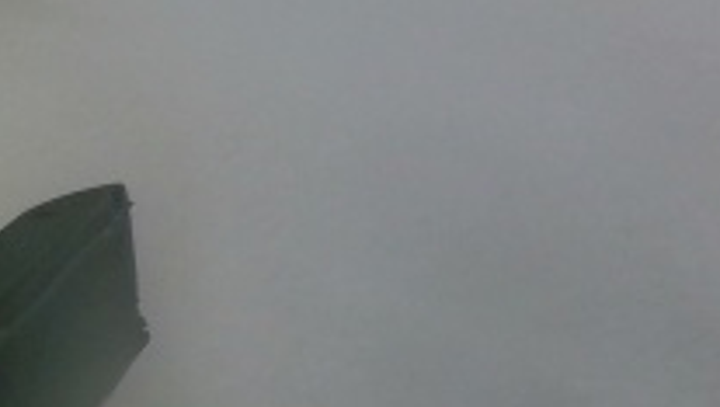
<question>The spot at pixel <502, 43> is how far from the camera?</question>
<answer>25.6 cm</answer>
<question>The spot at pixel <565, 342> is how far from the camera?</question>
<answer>16.5 cm</answer>
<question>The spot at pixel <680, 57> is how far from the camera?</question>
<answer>23.7 cm</answer>
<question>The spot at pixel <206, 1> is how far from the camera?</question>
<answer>30.5 cm</answer>
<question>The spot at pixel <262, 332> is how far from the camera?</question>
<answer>17.8 cm</answer>
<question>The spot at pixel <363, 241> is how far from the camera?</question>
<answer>19.5 cm</answer>
